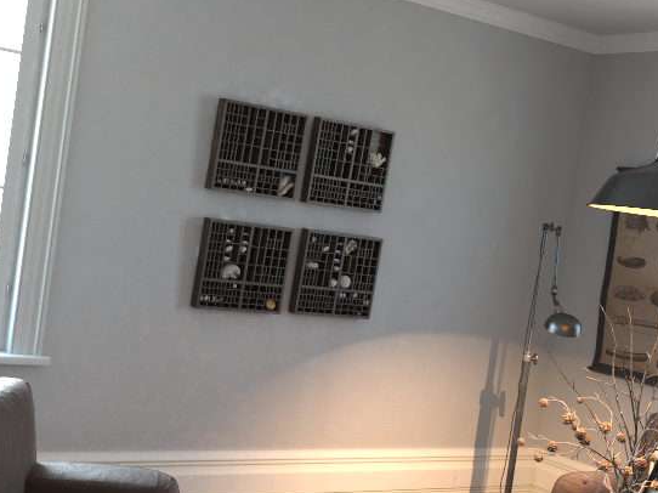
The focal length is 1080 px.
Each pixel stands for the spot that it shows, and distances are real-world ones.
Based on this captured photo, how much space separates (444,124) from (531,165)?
690 millimetres

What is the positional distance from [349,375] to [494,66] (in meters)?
1.84

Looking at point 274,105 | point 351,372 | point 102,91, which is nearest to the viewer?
point 102,91

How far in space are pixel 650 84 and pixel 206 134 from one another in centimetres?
260

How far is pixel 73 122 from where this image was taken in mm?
4455

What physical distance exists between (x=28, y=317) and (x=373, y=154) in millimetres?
1920

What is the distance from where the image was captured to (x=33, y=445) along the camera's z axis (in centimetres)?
371

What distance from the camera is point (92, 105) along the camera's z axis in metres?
4.50

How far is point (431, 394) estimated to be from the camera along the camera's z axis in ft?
19.2

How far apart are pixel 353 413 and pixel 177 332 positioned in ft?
3.78

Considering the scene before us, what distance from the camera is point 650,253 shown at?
5874 millimetres

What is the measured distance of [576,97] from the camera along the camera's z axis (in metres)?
6.28

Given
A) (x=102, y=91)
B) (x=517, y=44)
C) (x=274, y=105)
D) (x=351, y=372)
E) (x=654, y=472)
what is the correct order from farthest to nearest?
(x=517, y=44) → (x=351, y=372) → (x=274, y=105) → (x=102, y=91) → (x=654, y=472)

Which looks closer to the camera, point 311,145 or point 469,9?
point 311,145

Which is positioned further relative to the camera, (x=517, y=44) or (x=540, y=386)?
(x=540, y=386)

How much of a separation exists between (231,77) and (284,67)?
0.99ft

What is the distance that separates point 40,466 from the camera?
3725 millimetres

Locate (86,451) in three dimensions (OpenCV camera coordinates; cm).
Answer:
(-106, 90, 466)

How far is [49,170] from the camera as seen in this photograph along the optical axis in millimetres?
4393

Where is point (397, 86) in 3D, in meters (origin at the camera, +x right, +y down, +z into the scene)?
(0.34, -0.81, 5.49)

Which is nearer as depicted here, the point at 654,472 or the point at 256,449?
the point at 654,472

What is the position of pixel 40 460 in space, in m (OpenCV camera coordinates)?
(-1.23, 0.91, 4.50)

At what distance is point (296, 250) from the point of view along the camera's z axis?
522cm
